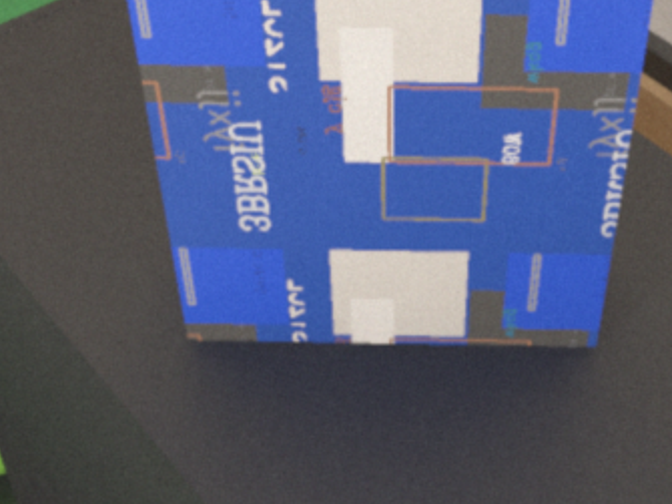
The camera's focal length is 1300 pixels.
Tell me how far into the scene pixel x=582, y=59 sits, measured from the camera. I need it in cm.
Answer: Somewhere near 39.6 centimetres.
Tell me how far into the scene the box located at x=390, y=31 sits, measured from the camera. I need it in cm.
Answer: Somewhere near 39.2 centimetres.
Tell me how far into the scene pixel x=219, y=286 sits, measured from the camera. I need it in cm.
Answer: Somewhere near 48.5 centimetres.
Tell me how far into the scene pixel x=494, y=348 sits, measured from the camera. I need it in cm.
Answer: Somewhere near 50.2 centimetres.
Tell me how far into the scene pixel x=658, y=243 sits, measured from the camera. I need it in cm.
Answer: Somewhere near 53.5 centimetres.
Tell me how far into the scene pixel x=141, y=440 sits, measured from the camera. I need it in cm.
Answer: Somewhere near 49.7 centimetres.
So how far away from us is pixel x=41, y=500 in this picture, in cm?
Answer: 78.6 centimetres from the camera.
